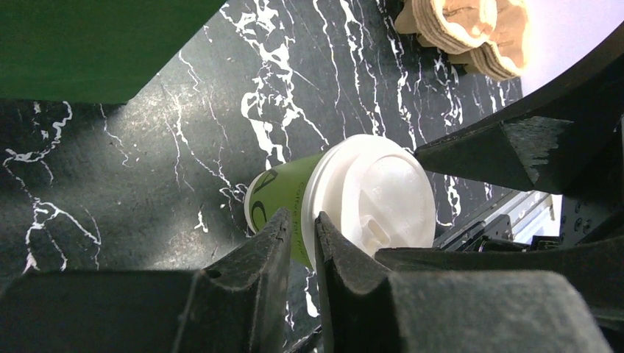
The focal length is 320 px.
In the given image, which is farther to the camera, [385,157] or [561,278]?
[385,157]

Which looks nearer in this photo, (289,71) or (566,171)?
(566,171)

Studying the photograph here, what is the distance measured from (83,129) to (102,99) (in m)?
0.024

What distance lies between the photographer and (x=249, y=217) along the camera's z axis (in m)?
0.240

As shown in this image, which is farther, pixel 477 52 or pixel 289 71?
pixel 477 52

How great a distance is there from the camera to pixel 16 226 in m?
0.171

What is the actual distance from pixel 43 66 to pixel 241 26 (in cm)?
16.0

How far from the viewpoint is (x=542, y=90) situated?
0.143m

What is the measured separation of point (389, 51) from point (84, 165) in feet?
1.013

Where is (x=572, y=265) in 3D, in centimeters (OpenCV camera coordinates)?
(7.4, 2.4, 8.7)

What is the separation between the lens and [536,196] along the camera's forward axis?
0.594 m

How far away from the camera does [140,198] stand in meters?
0.206

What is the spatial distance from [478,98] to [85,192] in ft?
1.626

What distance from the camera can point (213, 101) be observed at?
0.235m

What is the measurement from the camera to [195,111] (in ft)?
0.745

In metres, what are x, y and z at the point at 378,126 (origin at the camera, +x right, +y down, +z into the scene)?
(0.077, -0.056, 0.340)

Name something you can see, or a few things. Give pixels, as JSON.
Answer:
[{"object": "green paper cup", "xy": [274, 201]}]

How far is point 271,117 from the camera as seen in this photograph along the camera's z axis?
0.263m
